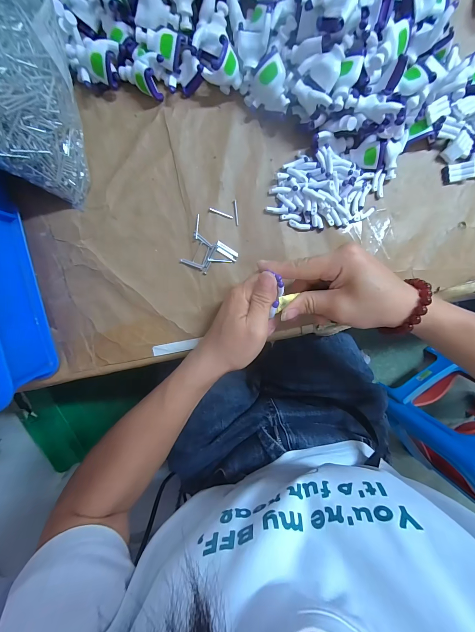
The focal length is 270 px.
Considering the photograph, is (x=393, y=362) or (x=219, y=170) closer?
(x=219, y=170)

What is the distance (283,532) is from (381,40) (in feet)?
1.308

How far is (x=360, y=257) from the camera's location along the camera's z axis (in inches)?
8.10

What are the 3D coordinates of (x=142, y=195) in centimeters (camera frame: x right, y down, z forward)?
(-9.8, -12.5, 28.3)

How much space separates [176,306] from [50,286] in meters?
0.138

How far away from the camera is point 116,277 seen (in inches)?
11.37

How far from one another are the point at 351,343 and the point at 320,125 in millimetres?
267

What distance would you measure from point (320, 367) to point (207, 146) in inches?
11.33

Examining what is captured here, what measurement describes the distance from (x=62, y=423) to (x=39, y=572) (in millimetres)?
384

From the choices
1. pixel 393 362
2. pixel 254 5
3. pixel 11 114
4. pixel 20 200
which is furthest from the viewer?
pixel 393 362

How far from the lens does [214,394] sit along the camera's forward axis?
0.363 meters

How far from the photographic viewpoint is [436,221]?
29.2 cm

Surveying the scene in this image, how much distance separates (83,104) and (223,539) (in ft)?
1.346

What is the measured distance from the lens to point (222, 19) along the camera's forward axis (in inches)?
9.63

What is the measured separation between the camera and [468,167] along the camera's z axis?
282 millimetres

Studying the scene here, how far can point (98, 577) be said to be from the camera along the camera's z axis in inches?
7.75

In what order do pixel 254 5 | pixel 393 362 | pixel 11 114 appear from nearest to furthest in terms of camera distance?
pixel 11 114 < pixel 254 5 < pixel 393 362

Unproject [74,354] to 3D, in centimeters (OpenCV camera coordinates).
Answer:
(-17.7, 4.2, 29.8)

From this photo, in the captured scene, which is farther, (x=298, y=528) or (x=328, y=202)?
(x=328, y=202)

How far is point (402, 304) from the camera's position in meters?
0.207

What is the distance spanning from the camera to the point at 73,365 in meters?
0.297

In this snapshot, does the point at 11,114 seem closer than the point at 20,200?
Yes

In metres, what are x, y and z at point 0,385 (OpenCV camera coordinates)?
(-0.196, 0.058, 0.226)
